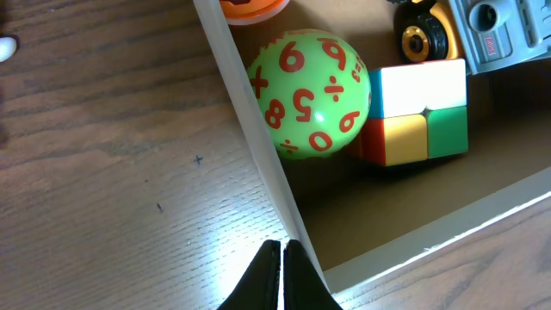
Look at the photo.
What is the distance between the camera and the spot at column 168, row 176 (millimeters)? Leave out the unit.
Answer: 174
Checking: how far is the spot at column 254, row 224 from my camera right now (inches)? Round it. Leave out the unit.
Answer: 7
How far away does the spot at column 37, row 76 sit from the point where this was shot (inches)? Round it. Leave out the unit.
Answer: 6
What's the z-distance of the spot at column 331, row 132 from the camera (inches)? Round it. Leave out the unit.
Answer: 5
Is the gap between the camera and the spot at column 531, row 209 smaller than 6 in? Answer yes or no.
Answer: No.
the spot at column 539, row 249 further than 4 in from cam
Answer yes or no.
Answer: Yes.
